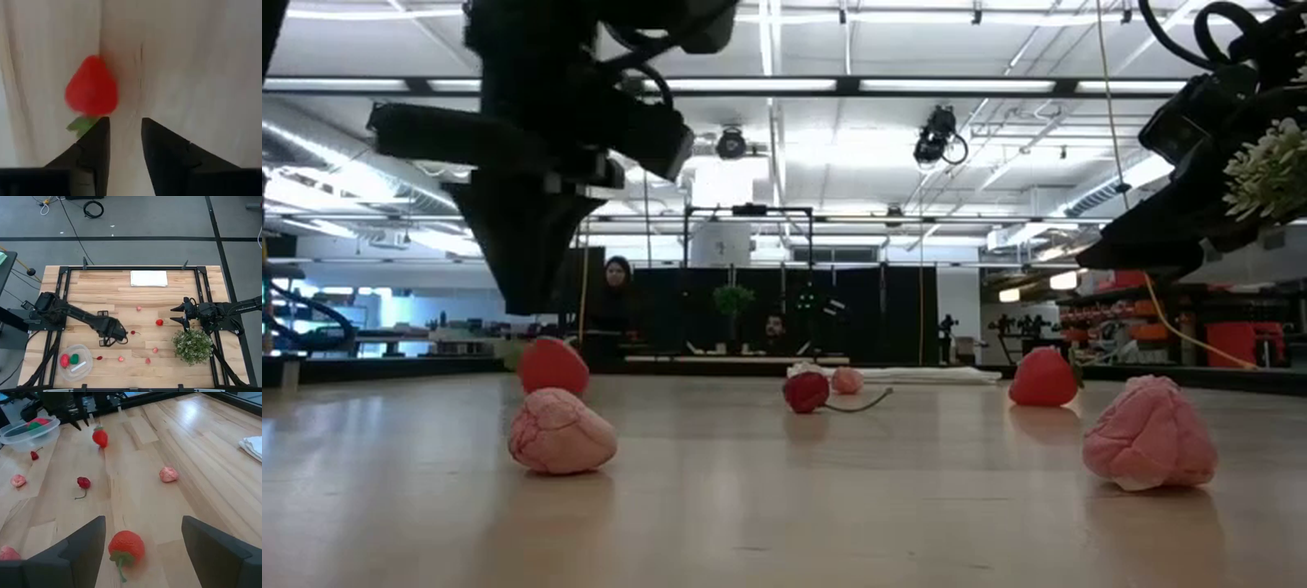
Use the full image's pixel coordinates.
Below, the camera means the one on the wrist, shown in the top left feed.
The red strawberry at [92, 94] is to the right of the end effector, true? (yes/no) no
How far forward along the tool axis does the red strawberry at [92, 94] sit relative to the gripper's fingertips? [centimetres] No need to be exact. Don't use digits. four centimetres
